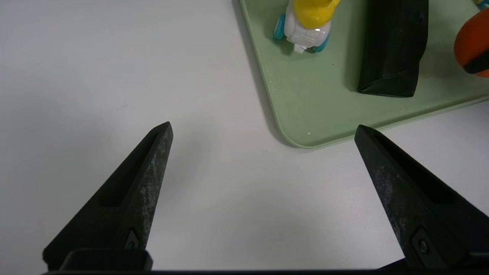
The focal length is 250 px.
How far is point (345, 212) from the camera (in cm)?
26.4
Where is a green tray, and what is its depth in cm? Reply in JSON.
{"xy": [319, 108], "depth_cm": 27.2}
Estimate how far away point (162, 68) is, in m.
0.255
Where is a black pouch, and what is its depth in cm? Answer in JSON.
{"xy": [396, 33], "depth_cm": 25.2}
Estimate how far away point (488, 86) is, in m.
0.311
